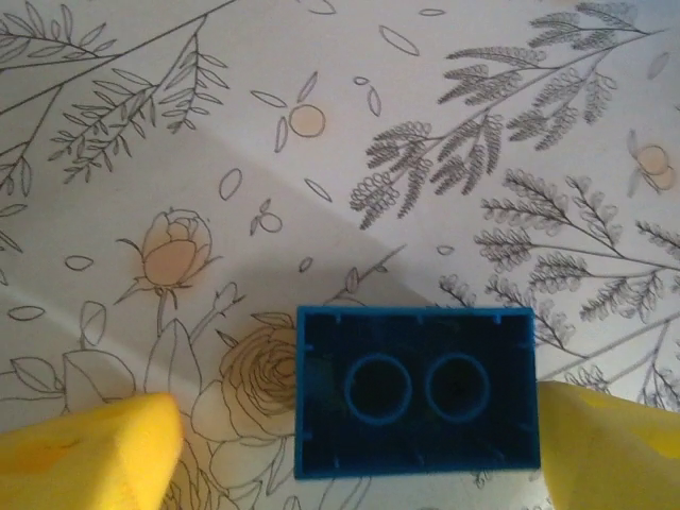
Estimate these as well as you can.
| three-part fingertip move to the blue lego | Right by 0.4 inches / up by 0.5 inches / back by 0.3 inches. |
